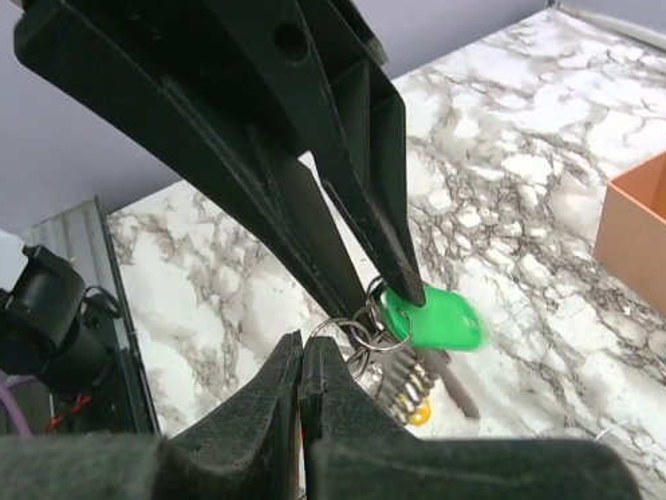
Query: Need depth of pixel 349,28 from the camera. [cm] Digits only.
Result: 16.2
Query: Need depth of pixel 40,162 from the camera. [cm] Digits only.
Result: 66.6
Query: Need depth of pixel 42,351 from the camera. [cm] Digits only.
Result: 42.8
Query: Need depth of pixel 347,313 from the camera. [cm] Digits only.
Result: 15.7
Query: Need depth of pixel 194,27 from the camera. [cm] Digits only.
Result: 14.7
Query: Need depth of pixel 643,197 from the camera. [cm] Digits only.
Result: 45.3
